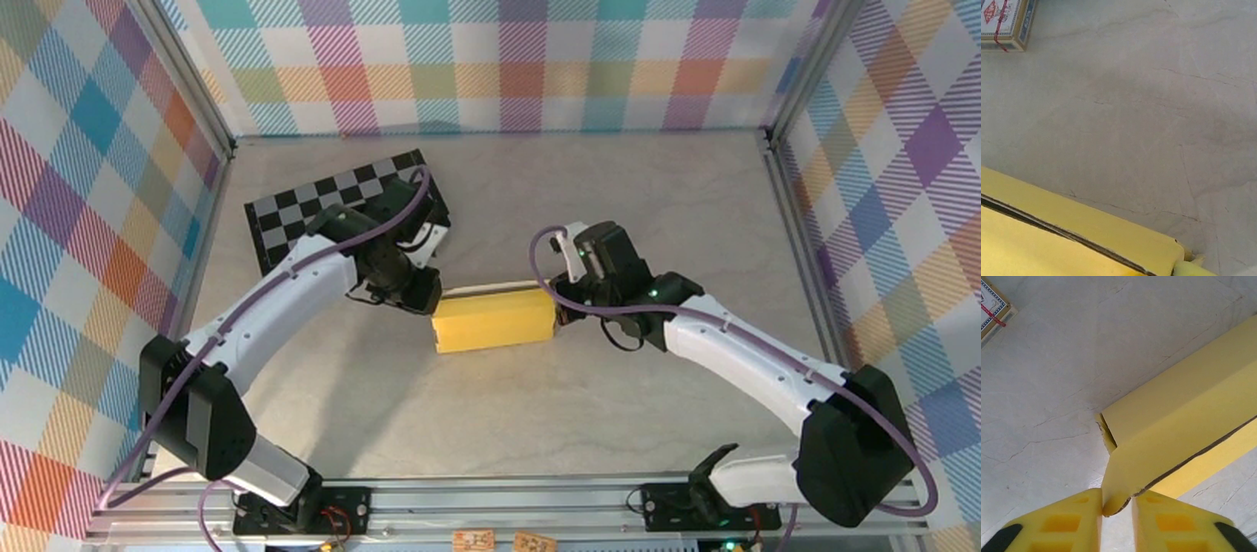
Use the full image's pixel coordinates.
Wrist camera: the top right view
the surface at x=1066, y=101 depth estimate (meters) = 0.291
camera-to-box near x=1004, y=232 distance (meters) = 0.104
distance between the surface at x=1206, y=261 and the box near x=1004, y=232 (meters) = 0.156
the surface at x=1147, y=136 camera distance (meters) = 0.258
